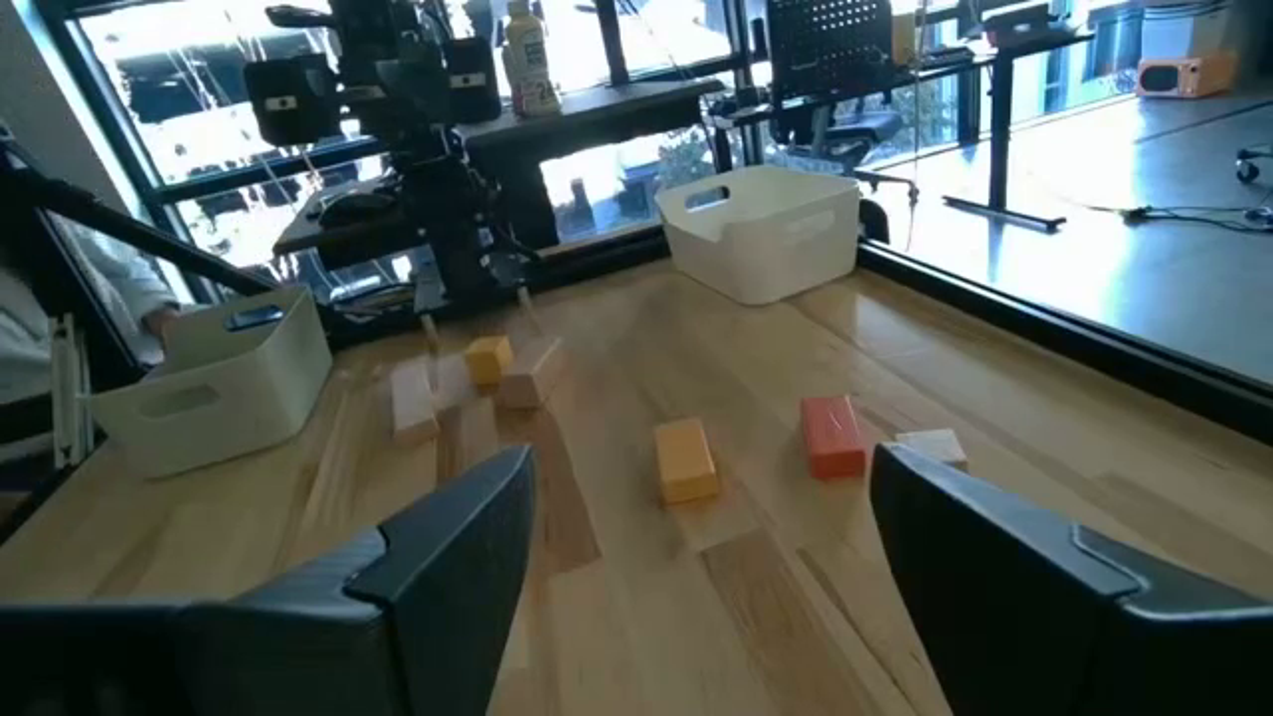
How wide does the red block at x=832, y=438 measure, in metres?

0.028 metres.

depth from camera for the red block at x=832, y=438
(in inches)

14.2 inches.

